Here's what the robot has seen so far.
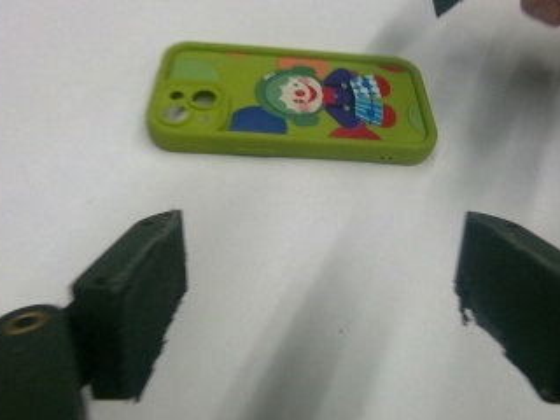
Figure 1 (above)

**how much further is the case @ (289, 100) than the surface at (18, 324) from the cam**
14.3 centimeters.

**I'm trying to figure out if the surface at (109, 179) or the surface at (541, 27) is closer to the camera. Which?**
The surface at (109, 179).

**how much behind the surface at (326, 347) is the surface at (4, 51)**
7.7 centimeters.

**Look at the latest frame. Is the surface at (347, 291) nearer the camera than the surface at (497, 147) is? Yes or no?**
Yes.

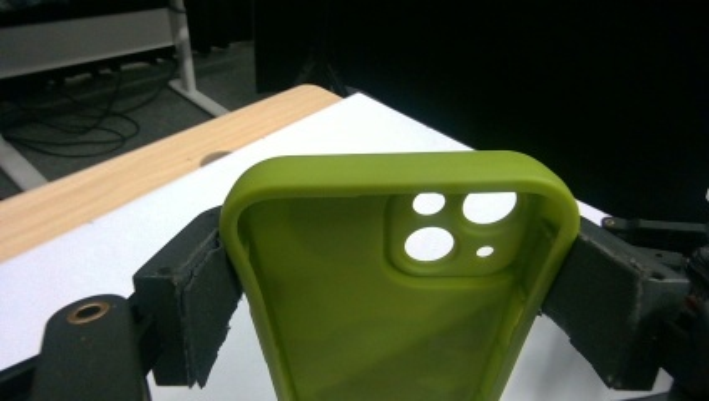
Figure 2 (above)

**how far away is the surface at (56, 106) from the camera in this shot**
155.4 centimeters.

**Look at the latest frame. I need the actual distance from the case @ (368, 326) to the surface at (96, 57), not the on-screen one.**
180.9 centimeters.

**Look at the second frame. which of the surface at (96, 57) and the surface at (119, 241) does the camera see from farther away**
The surface at (96, 57).

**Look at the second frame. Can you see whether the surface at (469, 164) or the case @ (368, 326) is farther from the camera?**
The case @ (368, 326).

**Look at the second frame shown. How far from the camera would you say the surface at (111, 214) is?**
32.2 centimeters.

